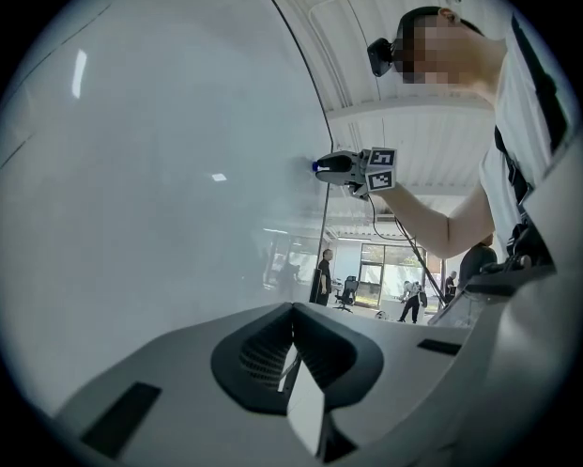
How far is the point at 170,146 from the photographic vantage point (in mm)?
80

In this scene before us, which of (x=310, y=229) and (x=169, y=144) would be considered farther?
(x=310, y=229)

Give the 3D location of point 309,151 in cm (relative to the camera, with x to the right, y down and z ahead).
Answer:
(4.8, -21.8, 34.2)

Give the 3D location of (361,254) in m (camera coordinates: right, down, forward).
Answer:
(3.057, 0.910, 5.750)

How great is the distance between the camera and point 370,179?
27.1 centimetres

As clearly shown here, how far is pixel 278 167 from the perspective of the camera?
0.22 m

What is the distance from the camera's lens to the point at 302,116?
289 millimetres

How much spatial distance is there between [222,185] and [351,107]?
6.608ft

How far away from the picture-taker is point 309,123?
328 millimetres

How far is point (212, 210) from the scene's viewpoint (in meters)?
0.13

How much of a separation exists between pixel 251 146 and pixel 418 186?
347.6 centimetres

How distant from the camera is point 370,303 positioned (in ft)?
16.75

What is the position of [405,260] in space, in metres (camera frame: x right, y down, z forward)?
(4.712, 1.160, 4.911)

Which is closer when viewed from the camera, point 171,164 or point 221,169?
point 171,164

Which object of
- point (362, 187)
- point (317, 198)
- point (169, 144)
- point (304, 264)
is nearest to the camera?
point (169, 144)

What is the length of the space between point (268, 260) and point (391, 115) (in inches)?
78.26

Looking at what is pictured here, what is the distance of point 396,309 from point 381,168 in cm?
666.4

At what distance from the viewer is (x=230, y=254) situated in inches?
6.04

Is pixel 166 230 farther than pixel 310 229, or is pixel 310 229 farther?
pixel 310 229

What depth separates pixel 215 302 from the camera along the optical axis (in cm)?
13.7

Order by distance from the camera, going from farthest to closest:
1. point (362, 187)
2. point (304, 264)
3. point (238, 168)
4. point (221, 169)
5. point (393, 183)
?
point (304, 264)
point (362, 187)
point (393, 183)
point (238, 168)
point (221, 169)

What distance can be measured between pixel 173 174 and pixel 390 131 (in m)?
2.39

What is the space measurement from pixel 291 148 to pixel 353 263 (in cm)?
617.2
